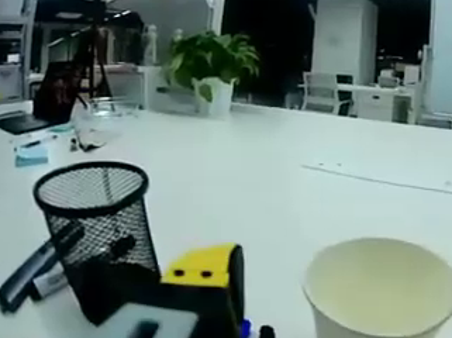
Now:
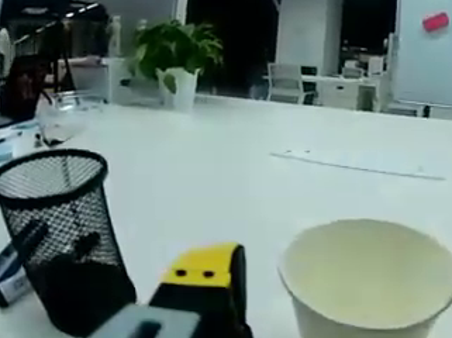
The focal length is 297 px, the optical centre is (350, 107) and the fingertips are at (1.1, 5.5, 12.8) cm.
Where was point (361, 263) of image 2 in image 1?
[376, 279]
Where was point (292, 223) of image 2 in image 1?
[319, 237]
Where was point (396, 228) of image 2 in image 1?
[412, 248]
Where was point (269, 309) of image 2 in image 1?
[293, 315]
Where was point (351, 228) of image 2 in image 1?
[371, 247]
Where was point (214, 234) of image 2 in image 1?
[231, 237]
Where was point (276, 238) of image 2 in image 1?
[305, 250]
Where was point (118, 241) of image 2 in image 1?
[153, 246]
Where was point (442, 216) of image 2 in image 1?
out of view
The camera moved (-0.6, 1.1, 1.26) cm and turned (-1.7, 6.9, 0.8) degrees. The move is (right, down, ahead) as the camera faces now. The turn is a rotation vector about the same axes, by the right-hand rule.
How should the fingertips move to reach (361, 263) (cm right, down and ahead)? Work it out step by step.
Match in image 1: (376, 279)
Lens distortion: too large to triangulate
Depth by eye ≈ 11.1 cm
Right of the camera ≈ 0.4 cm
Down from the camera ≈ 6.4 cm
Offset = (right, down, depth) − fingertips = (0.4, 6.4, 11.1) − (1.1, 5.5, 12.8) = (-0.7, 0.9, -1.7) cm
Between the fingers? yes
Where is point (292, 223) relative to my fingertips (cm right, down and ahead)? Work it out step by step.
Match in image 1: (319, 237)
Lens distortion: too large to triangulate
Depth by eye ≈ 28.3 cm
Right of the camera ≈ -6.0 cm
Down from the camera ≈ 11.8 cm
Offset = (right, down, depth) − fingertips = (-6.0, 11.8, 28.3) − (1.1, 5.5, 12.8) = (-7.1, 6.3, 15.5) cm
Between the fingers? no
